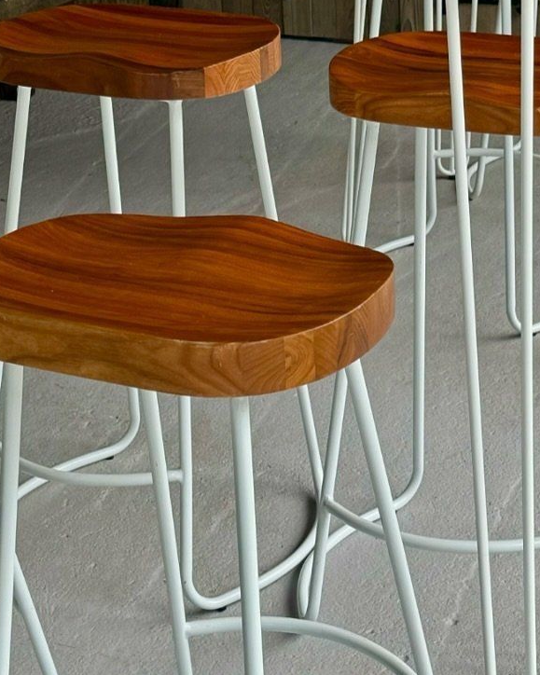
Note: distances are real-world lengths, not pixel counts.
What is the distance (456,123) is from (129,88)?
0.67 m

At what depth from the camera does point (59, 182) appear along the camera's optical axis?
4148 millimetres

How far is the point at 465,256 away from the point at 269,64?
2.41ft

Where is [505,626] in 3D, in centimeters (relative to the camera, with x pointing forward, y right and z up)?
(243, 33, -41)

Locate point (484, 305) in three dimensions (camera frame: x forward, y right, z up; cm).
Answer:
(340, 43, 6)

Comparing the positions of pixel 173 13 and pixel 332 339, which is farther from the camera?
pixel 173 13

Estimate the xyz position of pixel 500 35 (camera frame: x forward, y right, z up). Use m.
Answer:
(2.53, 0.34, 0.45)

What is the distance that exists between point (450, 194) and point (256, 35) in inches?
65.4

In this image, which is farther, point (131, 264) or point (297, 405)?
point (297, 405)

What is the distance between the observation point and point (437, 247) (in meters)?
3.70

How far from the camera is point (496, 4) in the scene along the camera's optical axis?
4964mm

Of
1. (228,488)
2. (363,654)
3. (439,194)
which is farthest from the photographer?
(439,194)

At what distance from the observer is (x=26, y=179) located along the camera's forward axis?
4113 millimetres

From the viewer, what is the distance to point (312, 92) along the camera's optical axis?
15.5 feet

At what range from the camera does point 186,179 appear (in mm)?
4229

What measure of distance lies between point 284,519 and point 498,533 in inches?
13.2

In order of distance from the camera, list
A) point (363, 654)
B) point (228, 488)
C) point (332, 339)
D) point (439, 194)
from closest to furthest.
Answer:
point (332, 339)
point (363, 654)
point (228, 488)
point (439, 194)

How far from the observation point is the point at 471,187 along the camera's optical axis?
4.09 m

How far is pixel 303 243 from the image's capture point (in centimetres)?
176

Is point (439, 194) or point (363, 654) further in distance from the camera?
point (439, 194)

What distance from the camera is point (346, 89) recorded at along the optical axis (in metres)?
2.35

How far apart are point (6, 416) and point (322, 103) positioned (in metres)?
2.98

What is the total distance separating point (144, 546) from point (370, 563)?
353mm
